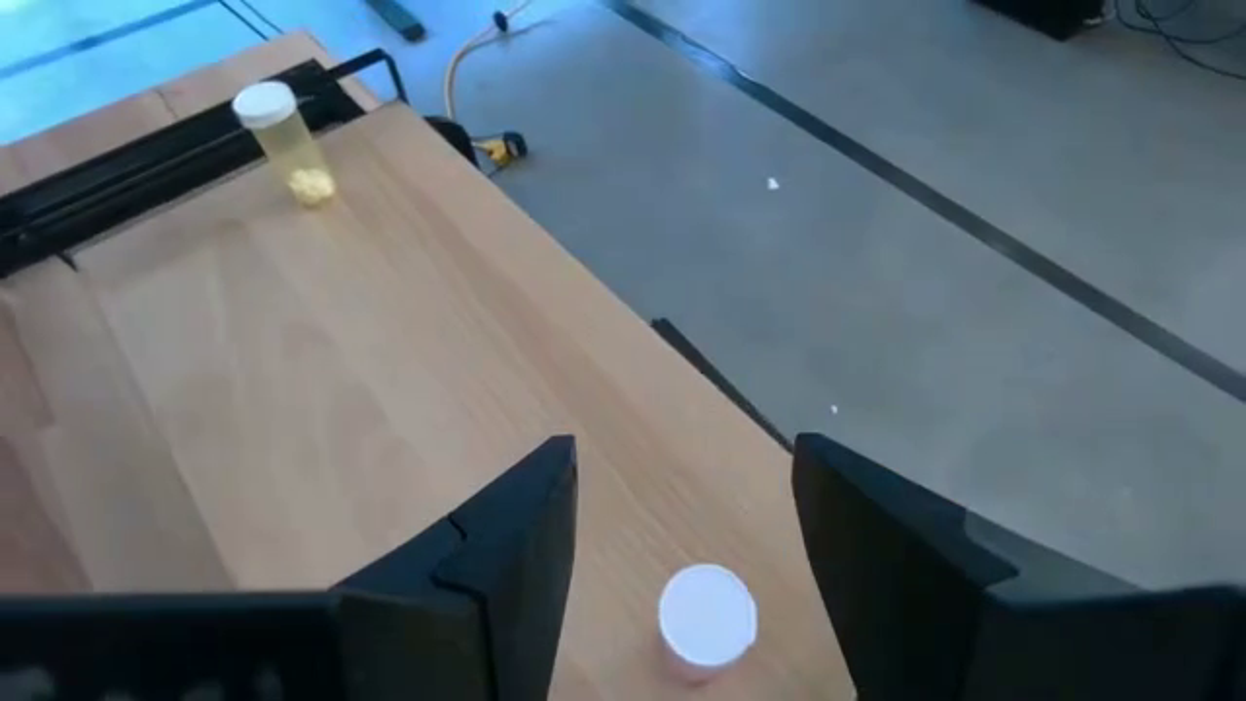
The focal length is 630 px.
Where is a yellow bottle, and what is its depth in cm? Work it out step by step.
Position in the image: (265, 106)
Edge pixels: (268, 156), (307, 130)
Size in the image = √((307 - 268)² + (156 - 130)²) = 47 px
Real size ≈ 2.4 cm
Depth = focal length × real size / size in the image = 630 × 2.4 / 47 = 32.2 cm
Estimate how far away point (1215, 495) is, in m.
1.28
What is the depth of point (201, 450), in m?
0.27
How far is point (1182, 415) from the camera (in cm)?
137.1
